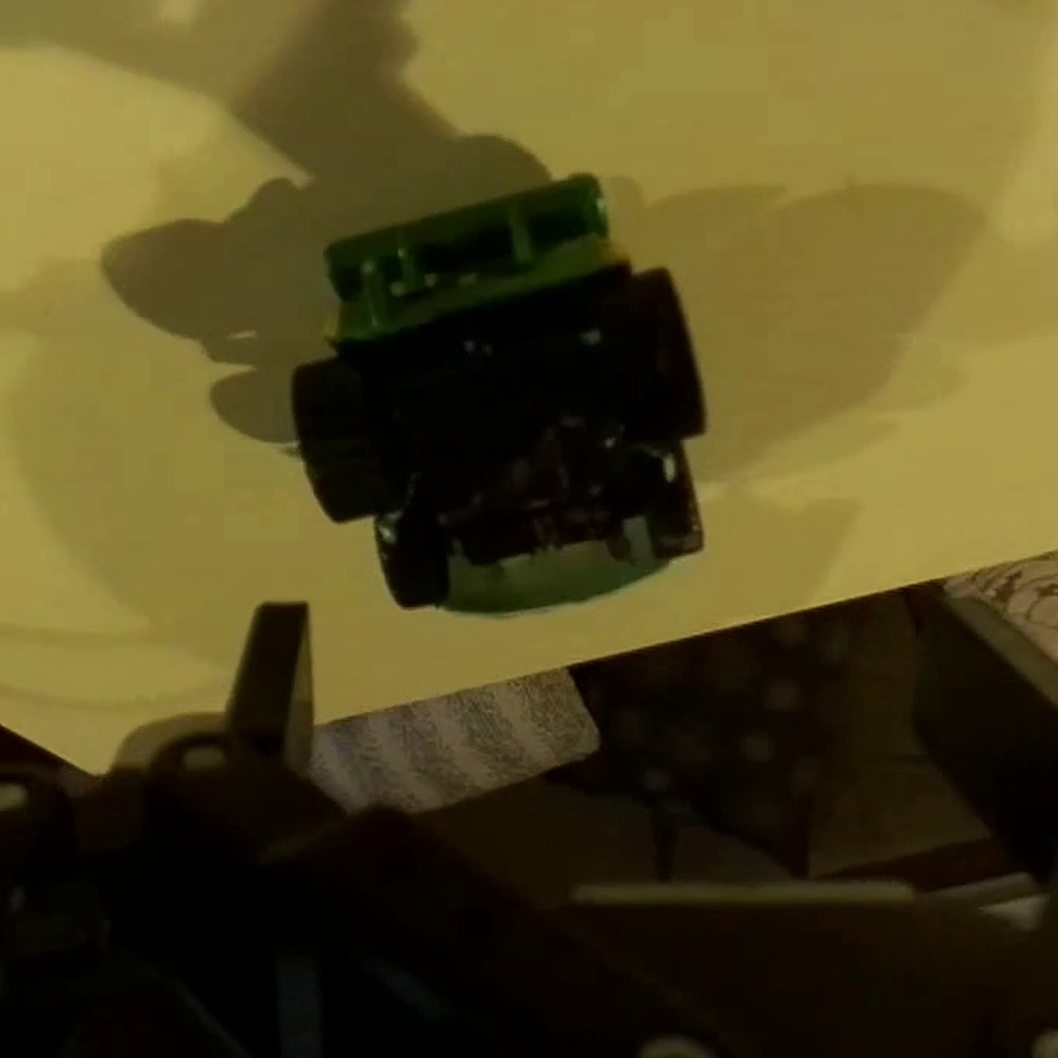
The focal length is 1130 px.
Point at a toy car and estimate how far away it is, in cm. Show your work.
Location: (502, 403)
Edges: (300, 452), (691, 349)
Span in pixels = √((691 − 300)² + (452 − 349)²) = 404 px
Actual span ≈ 6.5 cm
Depth = focal length × actual span ÷ span in pixels = 1130 × 6.5 ÷ 404 = 18.2 cm
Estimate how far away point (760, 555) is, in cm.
30.7
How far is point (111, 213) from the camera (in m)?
0.193
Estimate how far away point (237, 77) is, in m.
0.174
